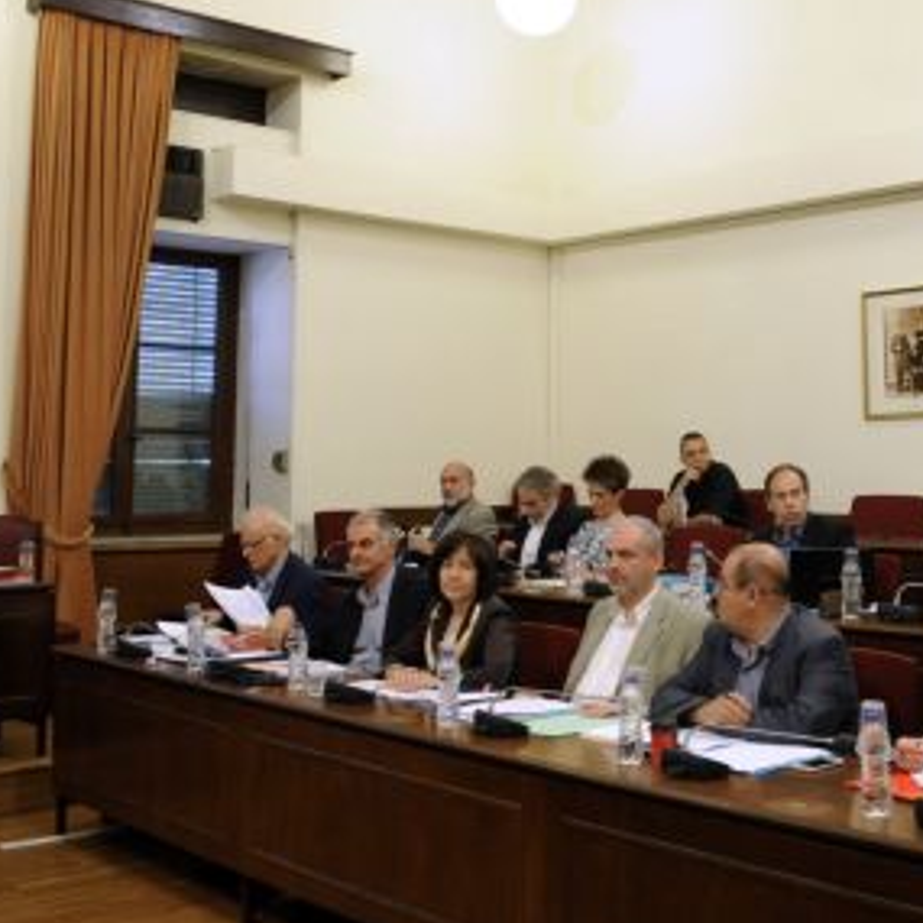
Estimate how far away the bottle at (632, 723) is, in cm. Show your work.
Endpoints: (631, 670), (631, 764)
Actual size ~ 22.7 cm
Size in the image = 764 - 670 = 94 px
Focal length ~ 1380 px
Depth = focal length * actual size / size in the image = 1380 * 22.7 / 94 = 333.3 cm
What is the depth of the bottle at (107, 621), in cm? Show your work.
Endpoints: (106, 587), (106, 654)
Actual size ~ 24.1 cm
Size in the image = 654 - 587 = 67 px
Depth = focal length * actual size / size in the image = 1380 * 24.1 / 67 = 496.4 cm
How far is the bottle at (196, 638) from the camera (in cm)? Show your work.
Endpoints: (195, 602), (197, 674)
Actual size ~ 23.3 cm
Size in the image = sqrt((197 - 195)**2 + (674 - 602)**2) = 72 px
Depth = focal length * actual size / size in the image = 1380 * 23.3 / 72 = 446.6 cm
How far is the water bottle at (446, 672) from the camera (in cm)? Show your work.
Endpoints: (448, 631), (450, 728)
Actual size ~ 24.9 cm
Size in the image = sqrt((450 - 448)**2 + (728 - 631)**2) = 97 px
Depth = focal length * actual size / size in the image = 1380 * 24.9 / 97 = 354.2 cm
